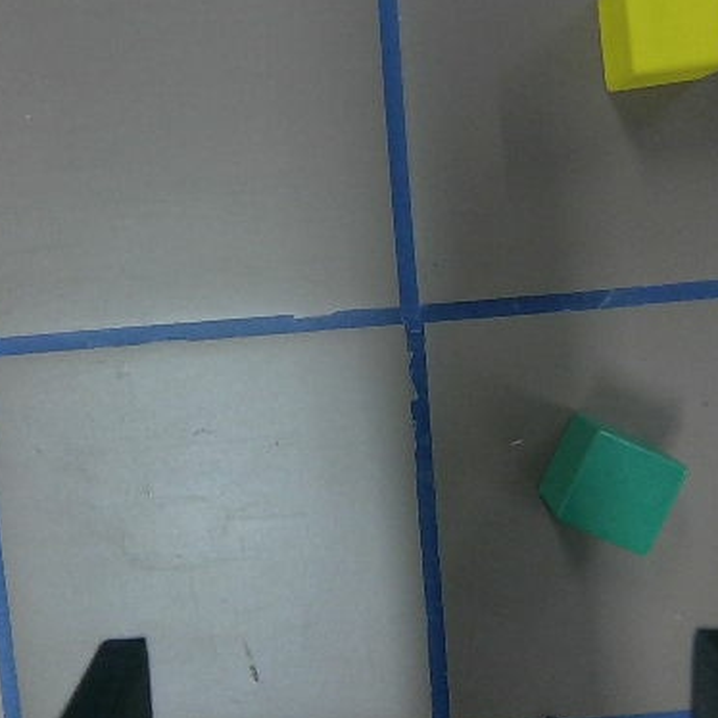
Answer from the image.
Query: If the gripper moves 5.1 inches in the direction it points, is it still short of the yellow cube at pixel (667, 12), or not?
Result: Yes.
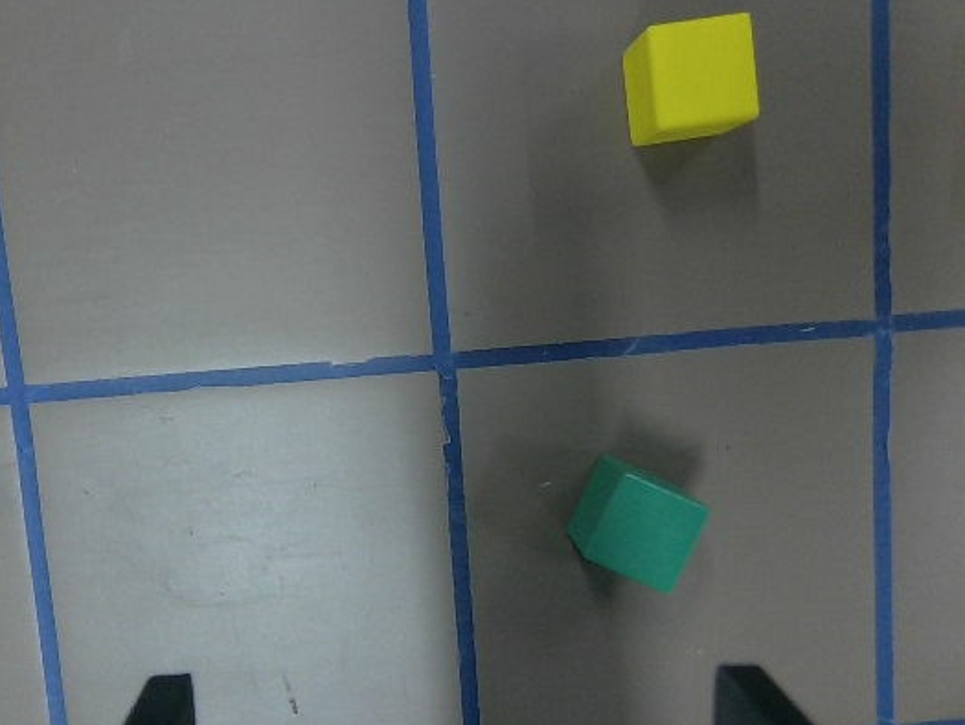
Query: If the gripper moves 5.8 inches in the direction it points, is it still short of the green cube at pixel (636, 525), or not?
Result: Yes.
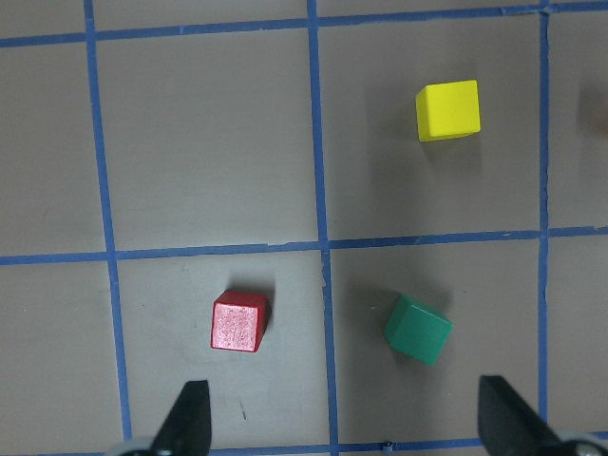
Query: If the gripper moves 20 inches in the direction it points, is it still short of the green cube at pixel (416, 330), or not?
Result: No.
